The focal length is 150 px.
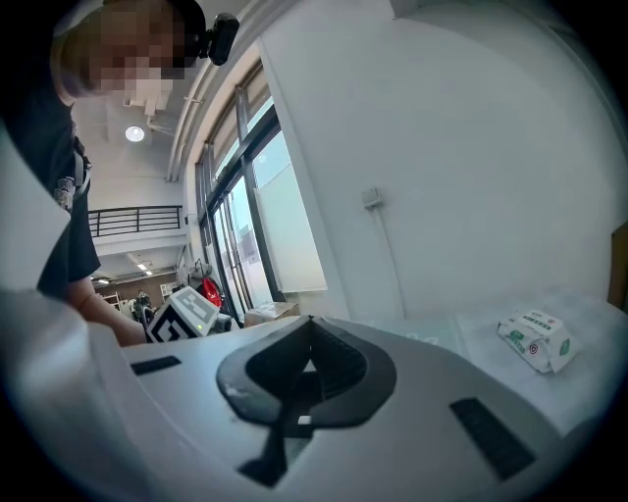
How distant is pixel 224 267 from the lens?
2.525m

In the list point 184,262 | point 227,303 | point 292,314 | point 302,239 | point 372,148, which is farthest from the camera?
point 184,262

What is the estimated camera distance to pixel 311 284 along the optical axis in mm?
1348

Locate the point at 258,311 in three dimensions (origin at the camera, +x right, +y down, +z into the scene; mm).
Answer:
(-487, 551, 1195)

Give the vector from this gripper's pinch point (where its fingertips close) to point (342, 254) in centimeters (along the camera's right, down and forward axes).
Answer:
(15.6, -2.1, 65.7)

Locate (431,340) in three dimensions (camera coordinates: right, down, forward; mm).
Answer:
(315, 250, 300)

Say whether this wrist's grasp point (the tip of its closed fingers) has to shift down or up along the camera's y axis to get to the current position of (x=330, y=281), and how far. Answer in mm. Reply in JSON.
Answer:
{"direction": "down", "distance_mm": 133}

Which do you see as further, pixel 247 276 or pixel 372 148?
pixel 247 276

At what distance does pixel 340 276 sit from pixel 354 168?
56.6cm

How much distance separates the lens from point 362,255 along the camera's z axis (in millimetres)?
703

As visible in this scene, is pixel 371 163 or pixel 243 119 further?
pixel 243 119

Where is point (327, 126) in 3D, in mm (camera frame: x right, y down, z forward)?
(74, -695, 708)

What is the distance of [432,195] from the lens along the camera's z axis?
0.491 metres

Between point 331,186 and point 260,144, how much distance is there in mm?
1427

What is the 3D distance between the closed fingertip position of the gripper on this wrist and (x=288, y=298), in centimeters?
164.7

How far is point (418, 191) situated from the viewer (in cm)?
52.0

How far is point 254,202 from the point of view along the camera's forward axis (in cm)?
168.1

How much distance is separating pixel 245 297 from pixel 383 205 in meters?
2.224

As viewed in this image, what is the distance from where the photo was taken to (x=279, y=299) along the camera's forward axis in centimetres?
164.2

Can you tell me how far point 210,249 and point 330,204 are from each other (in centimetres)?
319.3

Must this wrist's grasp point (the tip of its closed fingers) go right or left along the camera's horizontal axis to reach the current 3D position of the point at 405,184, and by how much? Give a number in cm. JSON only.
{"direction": "right", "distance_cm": 39.6}

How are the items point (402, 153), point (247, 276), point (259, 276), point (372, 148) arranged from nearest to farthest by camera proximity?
1. point (402, 153)
2. point (372, 148)
3. point (259, 276)
4. point (247, 276)

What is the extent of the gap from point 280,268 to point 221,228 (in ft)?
5.227

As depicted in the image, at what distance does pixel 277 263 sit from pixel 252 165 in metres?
1.322

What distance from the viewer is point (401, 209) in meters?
0.573

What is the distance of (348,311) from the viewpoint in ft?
2.520

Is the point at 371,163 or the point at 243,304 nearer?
the point at 371,163
